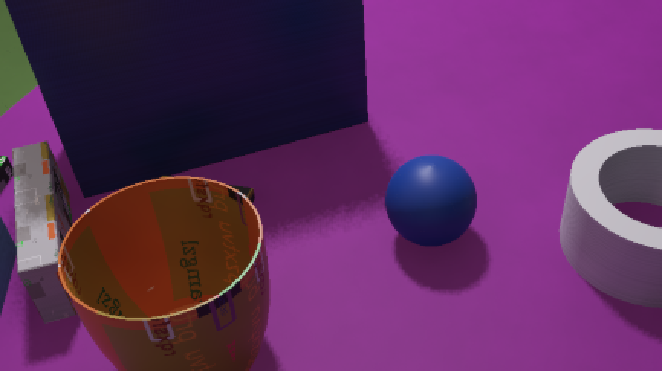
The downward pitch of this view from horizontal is 41 deg.
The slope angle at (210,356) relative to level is 85 deg.
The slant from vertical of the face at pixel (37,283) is 0 deg.
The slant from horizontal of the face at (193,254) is 79 deg.
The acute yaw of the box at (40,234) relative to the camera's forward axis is 14 deg.
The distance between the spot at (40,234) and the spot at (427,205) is 22.0 centimeters.
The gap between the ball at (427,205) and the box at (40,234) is 18.7 centimeters.
